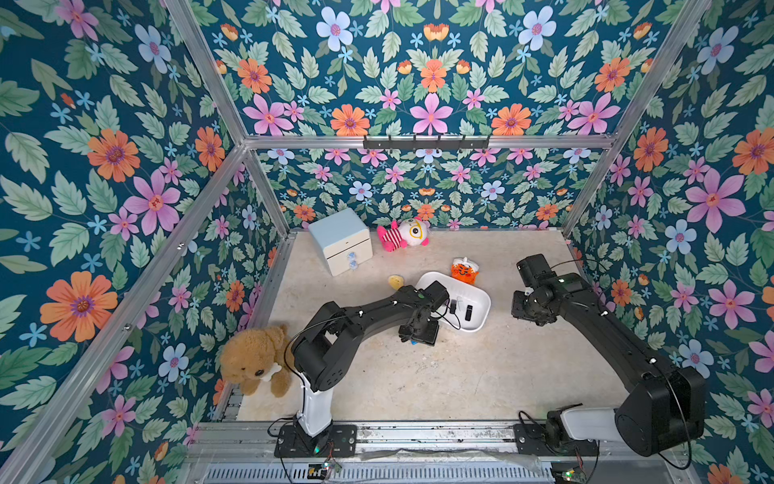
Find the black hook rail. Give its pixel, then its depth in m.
(390, 143), 0.938 m
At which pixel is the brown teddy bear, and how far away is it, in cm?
(250, 357), 70.0 cm
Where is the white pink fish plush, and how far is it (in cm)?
(402, 233), 112.6 cm
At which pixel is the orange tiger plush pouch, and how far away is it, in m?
(465, 270), 1.034 m
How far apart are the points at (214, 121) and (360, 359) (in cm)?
81.6
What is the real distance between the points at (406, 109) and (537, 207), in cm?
64.5
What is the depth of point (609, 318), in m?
0.509
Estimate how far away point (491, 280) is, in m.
1.081
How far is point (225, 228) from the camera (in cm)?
91.0
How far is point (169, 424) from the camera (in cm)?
69.3
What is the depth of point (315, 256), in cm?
112.8
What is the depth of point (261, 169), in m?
1.041
